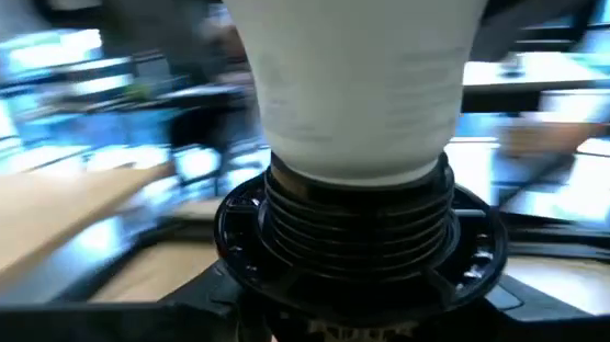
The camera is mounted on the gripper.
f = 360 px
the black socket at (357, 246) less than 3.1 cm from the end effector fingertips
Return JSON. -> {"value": false}
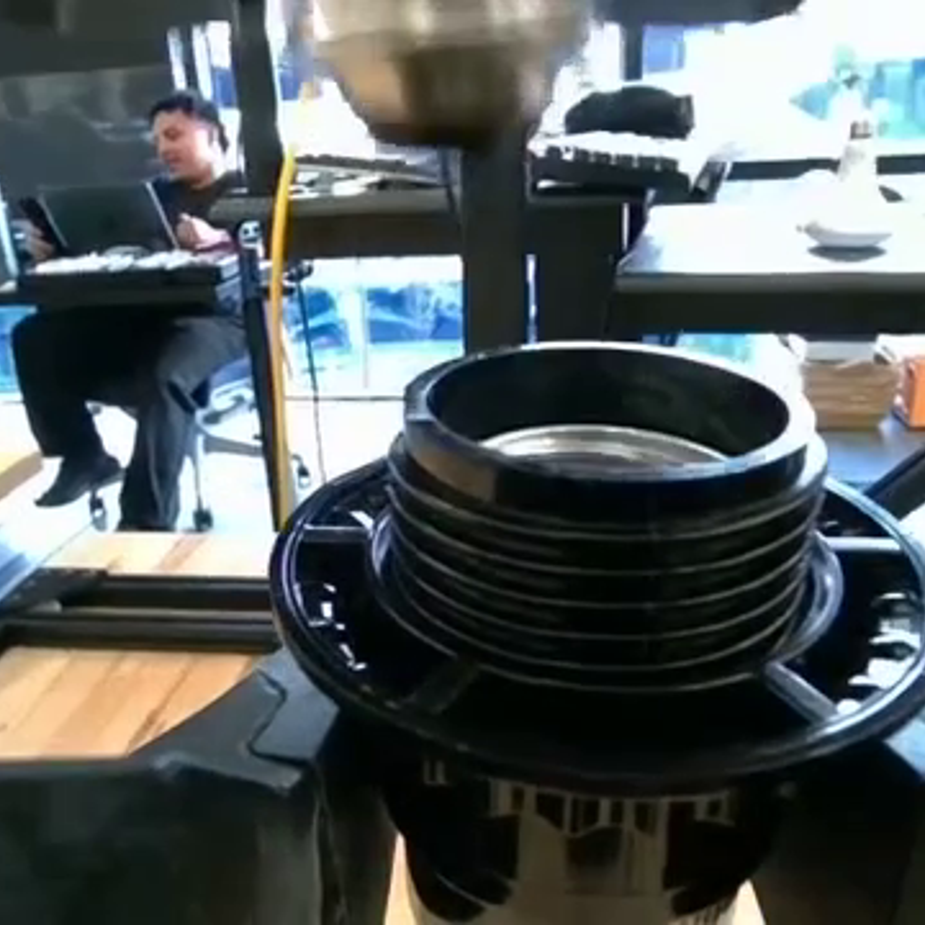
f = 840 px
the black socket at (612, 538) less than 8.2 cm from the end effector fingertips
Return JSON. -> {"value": true}
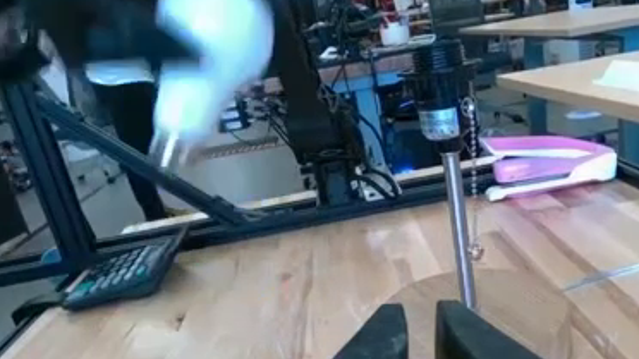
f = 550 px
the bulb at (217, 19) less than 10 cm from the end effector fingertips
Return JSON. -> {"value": false}
